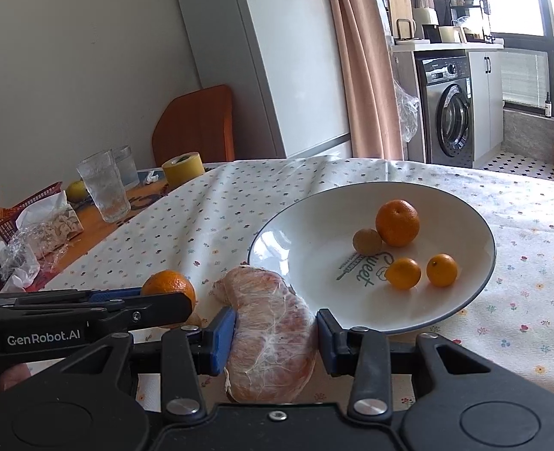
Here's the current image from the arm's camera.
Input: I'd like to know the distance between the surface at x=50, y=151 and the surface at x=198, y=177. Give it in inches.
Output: 37.3
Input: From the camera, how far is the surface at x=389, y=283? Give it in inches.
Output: 9.8
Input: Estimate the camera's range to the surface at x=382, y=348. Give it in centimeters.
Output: 8.1
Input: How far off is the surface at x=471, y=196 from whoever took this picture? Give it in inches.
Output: 13.4
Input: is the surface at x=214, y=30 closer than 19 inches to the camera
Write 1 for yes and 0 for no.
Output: 0
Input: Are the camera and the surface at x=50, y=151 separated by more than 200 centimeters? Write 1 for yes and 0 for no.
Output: 0
